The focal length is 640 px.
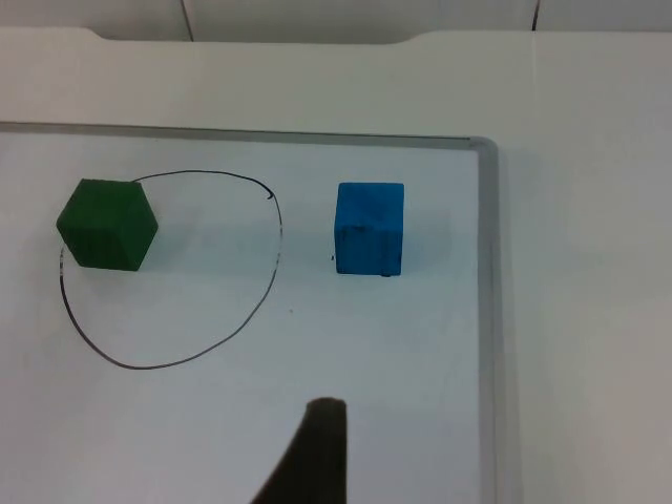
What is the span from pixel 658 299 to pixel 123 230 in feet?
1.245

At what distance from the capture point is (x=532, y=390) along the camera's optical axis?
1.334ft

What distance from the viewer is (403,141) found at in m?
0.572

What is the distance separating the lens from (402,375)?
0.417 m

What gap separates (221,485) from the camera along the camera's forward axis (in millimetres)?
378

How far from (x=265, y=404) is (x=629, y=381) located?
0.230 meters

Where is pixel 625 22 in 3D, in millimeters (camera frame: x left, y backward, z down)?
(-306, -681, -262)

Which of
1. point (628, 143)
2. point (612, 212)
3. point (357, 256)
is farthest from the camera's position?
point (628, 143)

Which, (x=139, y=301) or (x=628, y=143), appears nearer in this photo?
(x=139, y=301)

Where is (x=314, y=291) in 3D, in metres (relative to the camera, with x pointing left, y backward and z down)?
(0.015, -0.468, 0.016)

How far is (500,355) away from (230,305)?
0.631ft

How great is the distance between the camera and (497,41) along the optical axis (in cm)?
67.4

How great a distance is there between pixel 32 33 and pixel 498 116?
21.60 inches

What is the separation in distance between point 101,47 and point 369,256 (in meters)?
0.459

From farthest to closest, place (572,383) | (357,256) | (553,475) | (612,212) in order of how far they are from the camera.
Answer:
(612,212) > (357,256) > (572,383) > (553,475)

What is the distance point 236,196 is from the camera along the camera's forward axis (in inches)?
21.28

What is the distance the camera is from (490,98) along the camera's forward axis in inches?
24.02

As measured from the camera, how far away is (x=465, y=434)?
0.387 metres

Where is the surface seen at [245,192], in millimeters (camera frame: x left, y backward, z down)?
(76, -544, -66)

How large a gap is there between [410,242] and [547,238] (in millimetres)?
104

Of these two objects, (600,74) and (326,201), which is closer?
(326,201)

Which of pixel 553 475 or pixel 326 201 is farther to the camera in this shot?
pixel 326 201

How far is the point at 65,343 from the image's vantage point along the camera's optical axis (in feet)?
1.491
